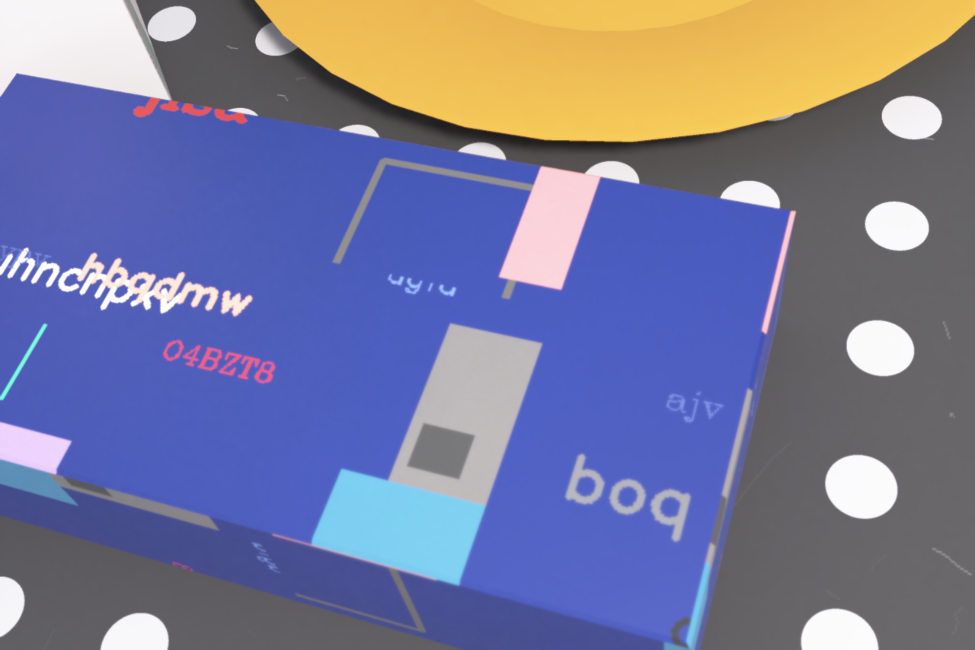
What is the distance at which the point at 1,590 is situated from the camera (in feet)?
0.817

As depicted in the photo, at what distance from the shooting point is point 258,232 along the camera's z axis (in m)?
0.242

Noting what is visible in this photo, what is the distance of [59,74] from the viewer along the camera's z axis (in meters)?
0.288

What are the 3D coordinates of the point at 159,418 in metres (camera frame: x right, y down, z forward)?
(-0.060, 0.017, 0.221)

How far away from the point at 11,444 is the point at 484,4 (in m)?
0.168

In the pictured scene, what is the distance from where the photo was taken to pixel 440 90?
290 millimetres

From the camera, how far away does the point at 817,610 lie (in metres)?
0.228

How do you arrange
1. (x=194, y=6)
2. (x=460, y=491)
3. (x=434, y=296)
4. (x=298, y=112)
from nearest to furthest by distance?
(x=460, y=491), (x=434, y=296), (x=298, y=112), (x=194, y=6)

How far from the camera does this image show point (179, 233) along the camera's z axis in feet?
0.801

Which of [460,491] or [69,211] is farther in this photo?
[69,211]

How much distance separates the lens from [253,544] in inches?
8.50

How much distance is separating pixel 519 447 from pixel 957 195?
5.13 inches

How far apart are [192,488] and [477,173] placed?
83 millimetres

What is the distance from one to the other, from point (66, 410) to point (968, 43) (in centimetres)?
22.6

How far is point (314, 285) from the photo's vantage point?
233mm

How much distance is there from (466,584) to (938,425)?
0.108 m

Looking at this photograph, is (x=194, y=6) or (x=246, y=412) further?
(x=194, y=6)

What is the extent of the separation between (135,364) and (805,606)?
13.4 cm

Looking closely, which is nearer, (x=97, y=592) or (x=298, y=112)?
(x=97, y=592)

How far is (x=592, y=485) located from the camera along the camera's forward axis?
0.204 metres

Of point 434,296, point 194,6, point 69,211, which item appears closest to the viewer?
point 434,296

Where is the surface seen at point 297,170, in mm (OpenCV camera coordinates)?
(-39, -32, 250)

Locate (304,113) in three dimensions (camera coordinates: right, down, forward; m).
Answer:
(-0.047, -0.054, 0.312)
